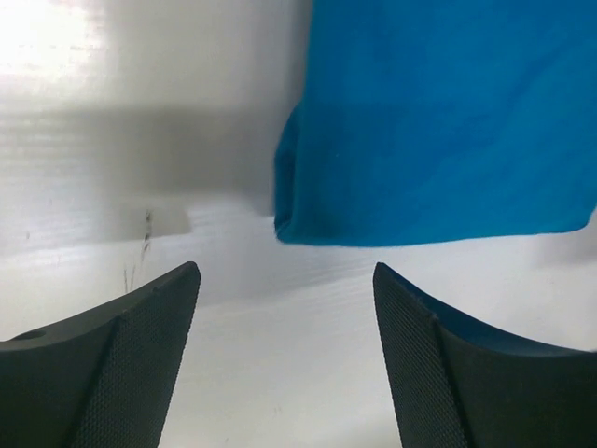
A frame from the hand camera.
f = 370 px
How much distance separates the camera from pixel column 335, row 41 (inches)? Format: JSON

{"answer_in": 5.4}

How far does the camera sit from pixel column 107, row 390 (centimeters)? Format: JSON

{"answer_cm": 8.0}

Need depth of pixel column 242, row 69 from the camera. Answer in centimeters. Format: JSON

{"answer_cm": 14.1}

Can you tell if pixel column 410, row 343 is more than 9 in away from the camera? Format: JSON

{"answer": false}

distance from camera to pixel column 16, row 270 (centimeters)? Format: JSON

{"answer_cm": 14.7}

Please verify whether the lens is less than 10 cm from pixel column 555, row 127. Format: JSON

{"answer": false}

